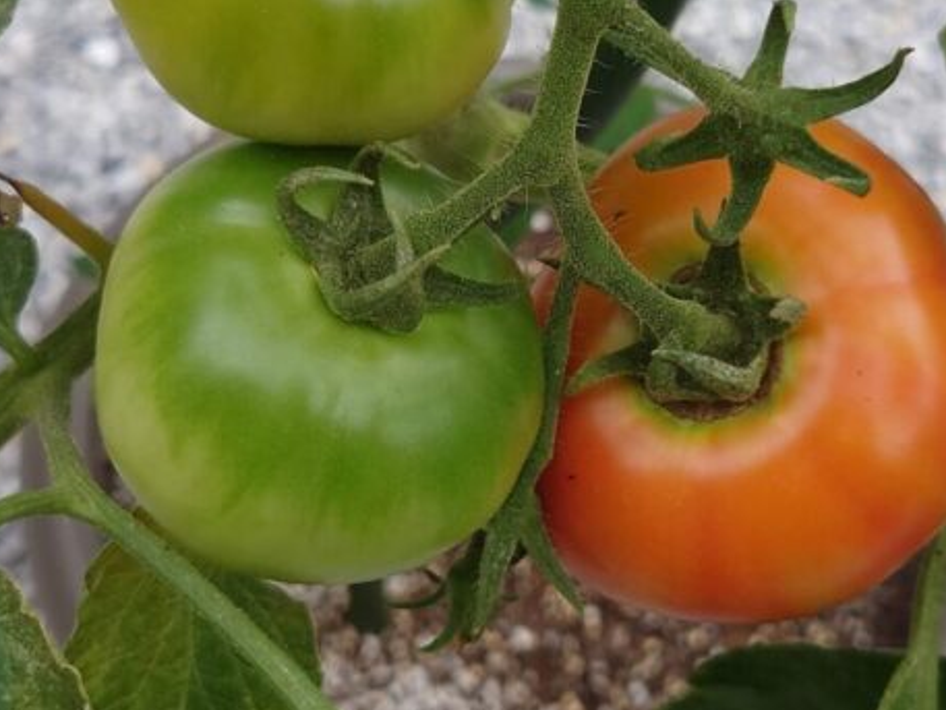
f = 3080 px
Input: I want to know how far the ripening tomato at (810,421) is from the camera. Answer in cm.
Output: ~47.6 cm
